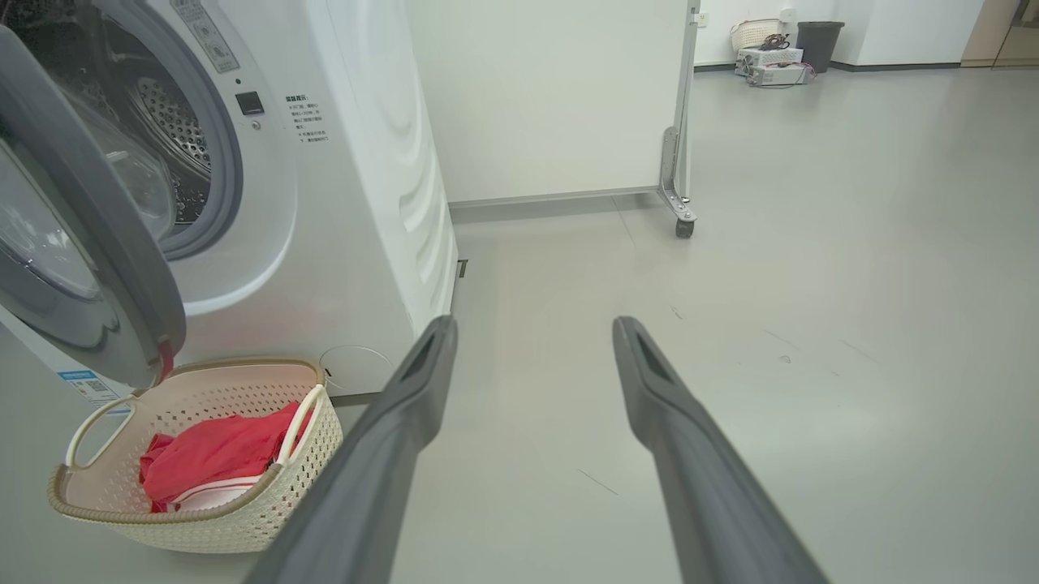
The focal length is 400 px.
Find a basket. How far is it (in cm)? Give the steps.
Position in the image: (247, 388)
Endpoints: (195, 366), (195, 551)
Size in pixels = 551 - 366 = 185 px
True size ~ 25.5 cm
Depth = focal length * true size / size in pixels = 400 * 25.5 / 185 = 55.1 cm
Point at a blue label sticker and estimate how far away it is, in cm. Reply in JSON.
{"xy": [84, 382], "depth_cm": 63.3}
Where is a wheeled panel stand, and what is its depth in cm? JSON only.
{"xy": [676, 199], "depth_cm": 102.9}
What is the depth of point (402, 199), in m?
0.598
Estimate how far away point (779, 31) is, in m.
2.732
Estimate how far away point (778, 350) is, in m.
0.646
